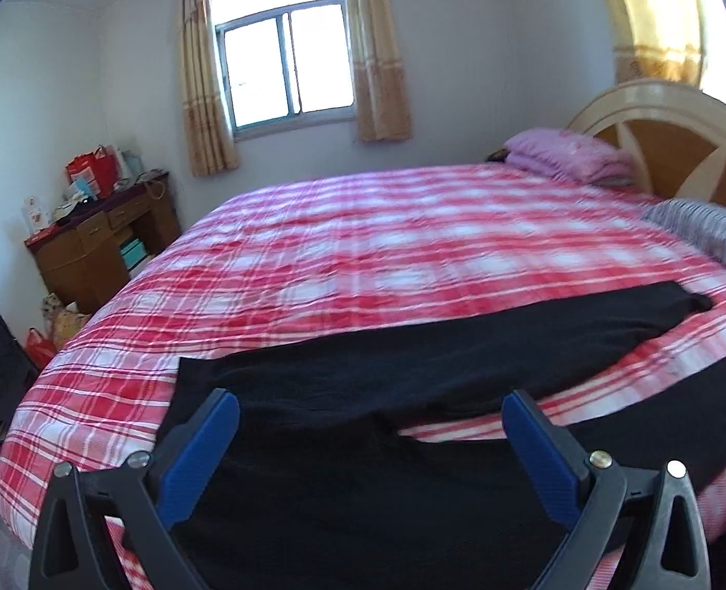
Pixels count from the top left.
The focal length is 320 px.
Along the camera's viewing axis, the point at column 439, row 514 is 8 inches out.
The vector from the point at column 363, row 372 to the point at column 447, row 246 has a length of 14 inches.
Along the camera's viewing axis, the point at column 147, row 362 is 15 inches out.
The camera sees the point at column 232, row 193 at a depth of 88 inches.
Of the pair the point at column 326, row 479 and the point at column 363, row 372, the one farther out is the point at column 363, row 372.
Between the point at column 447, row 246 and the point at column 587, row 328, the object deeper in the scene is the point at column 447, row 246.
